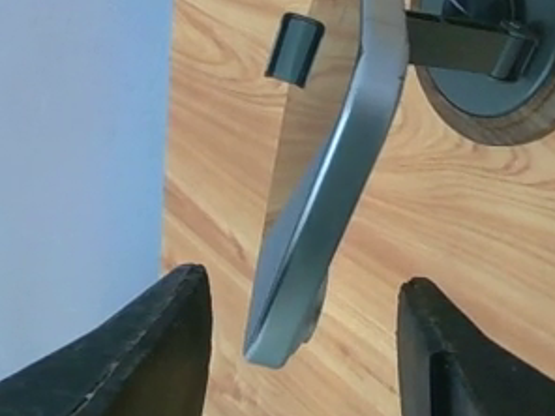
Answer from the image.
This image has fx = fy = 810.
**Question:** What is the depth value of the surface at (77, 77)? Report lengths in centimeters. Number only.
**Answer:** 56.7

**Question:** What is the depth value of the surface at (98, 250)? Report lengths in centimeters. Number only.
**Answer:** 62.4

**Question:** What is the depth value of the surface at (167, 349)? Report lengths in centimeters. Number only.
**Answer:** 11.0

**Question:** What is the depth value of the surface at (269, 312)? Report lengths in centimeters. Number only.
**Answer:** 14.1

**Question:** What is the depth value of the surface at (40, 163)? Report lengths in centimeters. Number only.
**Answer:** 57.8

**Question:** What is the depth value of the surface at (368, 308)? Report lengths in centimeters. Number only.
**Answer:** 38.5

